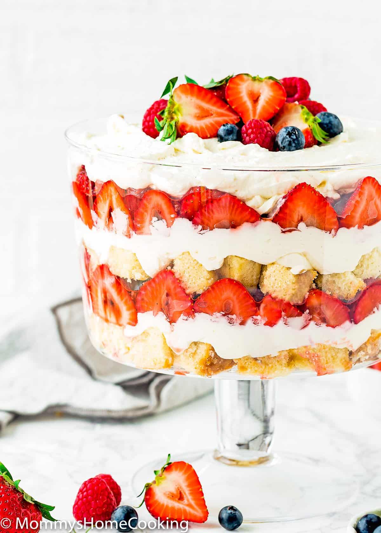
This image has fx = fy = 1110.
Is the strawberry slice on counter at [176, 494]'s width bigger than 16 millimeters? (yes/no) Yes
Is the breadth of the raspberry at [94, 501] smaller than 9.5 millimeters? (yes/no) No
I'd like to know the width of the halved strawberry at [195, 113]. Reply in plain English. Around 28 millimeters across.
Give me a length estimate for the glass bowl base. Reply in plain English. Estimated 128 millimeters.
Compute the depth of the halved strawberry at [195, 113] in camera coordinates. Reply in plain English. Roughly 583 millimeters from the viewpoint.
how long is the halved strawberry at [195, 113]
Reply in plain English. Probably 41 millimeters.
